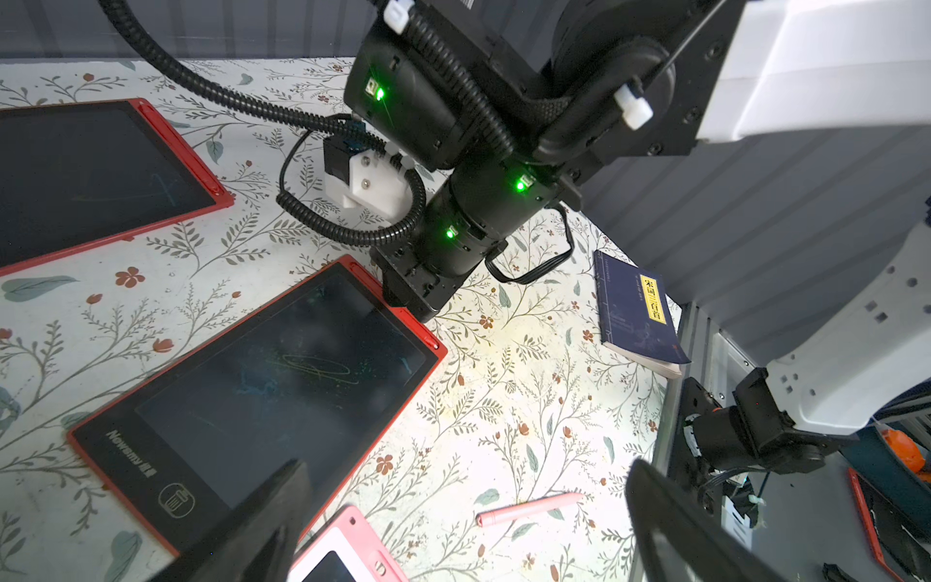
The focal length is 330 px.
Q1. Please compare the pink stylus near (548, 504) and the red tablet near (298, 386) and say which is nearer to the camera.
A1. the red tablet

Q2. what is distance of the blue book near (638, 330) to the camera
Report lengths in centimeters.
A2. 49.1 cm

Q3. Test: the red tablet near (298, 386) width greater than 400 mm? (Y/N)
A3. N

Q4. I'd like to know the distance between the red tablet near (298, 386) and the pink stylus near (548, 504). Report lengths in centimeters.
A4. 24.1 cm

